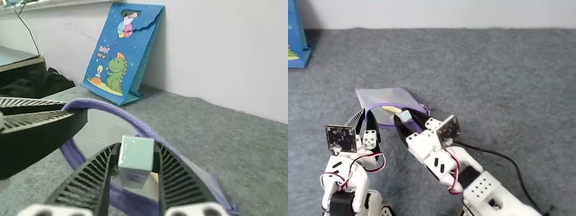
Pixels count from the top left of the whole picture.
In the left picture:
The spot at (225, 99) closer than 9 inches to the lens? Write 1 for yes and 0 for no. 0
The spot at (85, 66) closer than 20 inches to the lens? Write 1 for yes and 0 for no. 0
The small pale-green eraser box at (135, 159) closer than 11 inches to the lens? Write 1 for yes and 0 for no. 1
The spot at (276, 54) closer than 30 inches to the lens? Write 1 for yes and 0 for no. 1
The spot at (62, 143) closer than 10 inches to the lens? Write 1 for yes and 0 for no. 1
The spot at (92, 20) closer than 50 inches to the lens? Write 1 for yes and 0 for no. 1
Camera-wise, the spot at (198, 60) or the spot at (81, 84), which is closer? the spot at (198, 60)
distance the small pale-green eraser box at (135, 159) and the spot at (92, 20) about 28.9 inches
